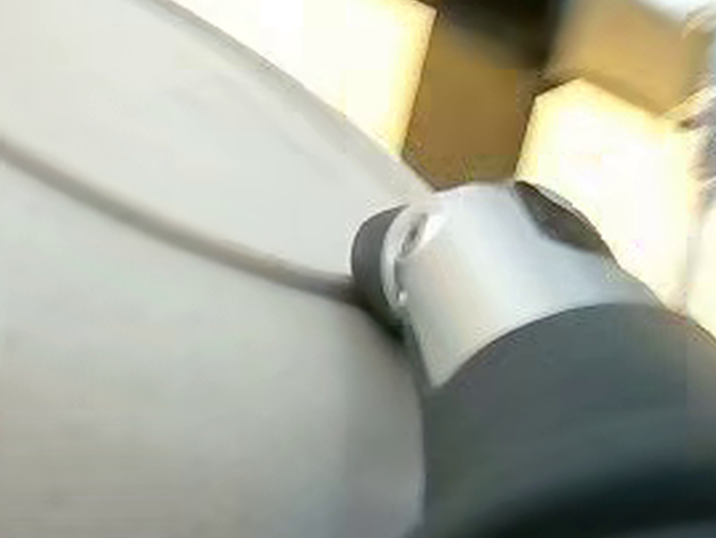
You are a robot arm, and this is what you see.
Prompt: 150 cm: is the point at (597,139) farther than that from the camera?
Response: no

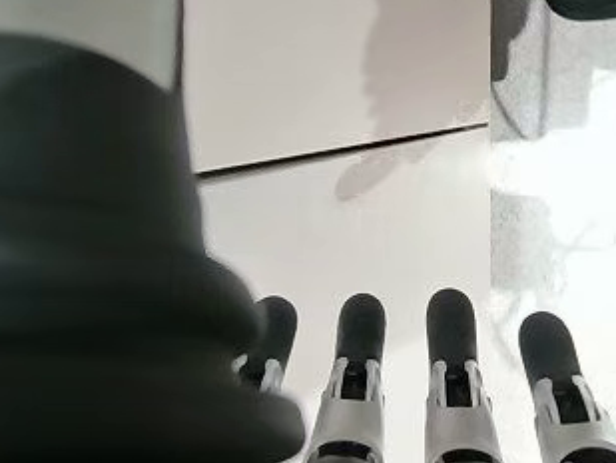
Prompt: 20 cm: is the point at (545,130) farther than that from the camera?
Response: yes

